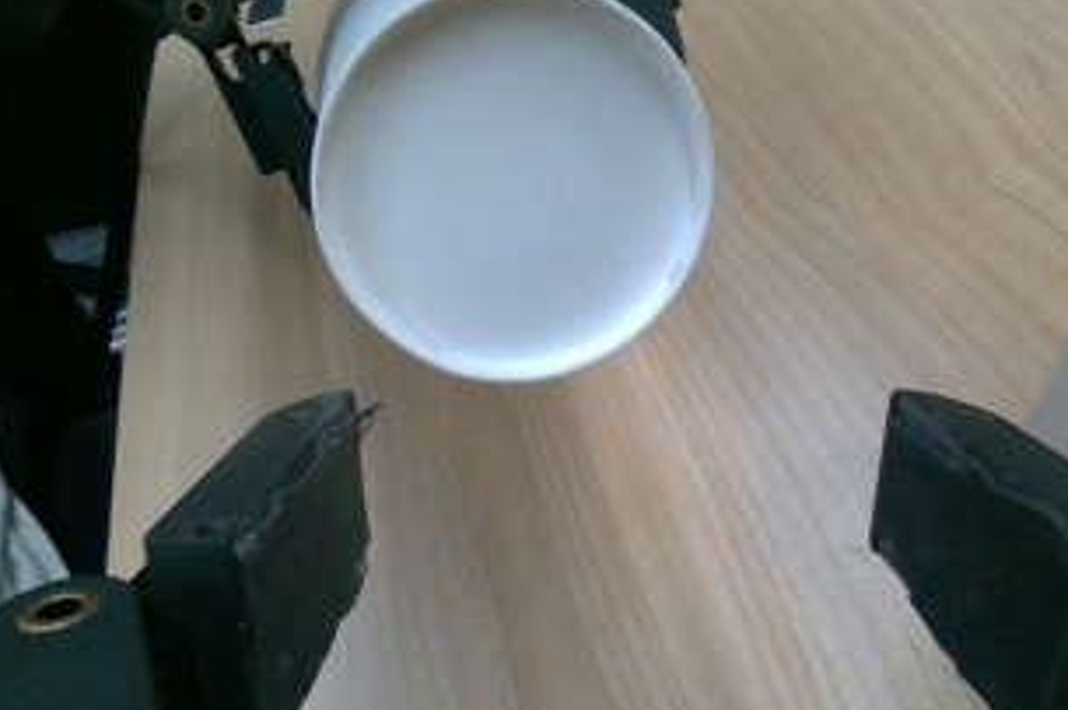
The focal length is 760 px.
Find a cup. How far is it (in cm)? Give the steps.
Location: (512, 183)
Edges: (313, 180), (712, 180)
Span in the image = 712 - 313 = 399 px
True span: about 5.6 cm
Depth = focal length * true span / span in the image = 760 * 5.6 / 399 = 10.7 cm
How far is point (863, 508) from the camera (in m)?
0.193
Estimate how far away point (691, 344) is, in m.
0.233
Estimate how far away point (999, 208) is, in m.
0.235
